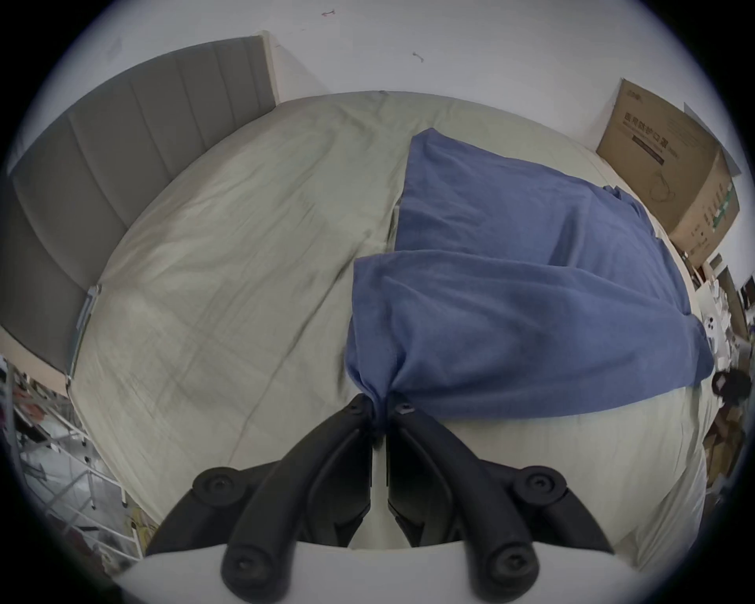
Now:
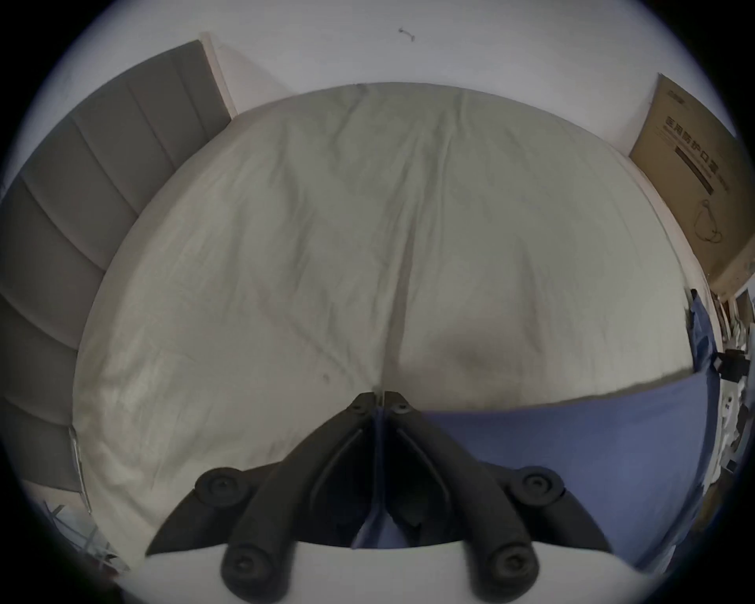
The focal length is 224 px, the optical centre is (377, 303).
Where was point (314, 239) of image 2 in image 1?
[378, 137]
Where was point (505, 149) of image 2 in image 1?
[473, 124]
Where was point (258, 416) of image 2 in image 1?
[357, 170]
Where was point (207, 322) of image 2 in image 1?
[320, 155]
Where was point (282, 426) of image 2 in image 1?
[371, 171]
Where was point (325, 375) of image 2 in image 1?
[391, 160]
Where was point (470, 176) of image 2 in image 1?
[450, 129]
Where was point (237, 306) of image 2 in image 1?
[341, 150]
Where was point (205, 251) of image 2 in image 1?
[308, 141]
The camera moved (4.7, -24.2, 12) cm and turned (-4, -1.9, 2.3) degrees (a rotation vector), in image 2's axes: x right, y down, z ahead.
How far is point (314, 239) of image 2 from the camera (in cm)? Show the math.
In image 1: (378, 137)
Lens distortion: too large to triangulate
Depth ≈ 16.0 cm
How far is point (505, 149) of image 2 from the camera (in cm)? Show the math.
In image 1: (473, 124)
Lens distortion: too large to triangulate
Depth ≈ 21.8 cm
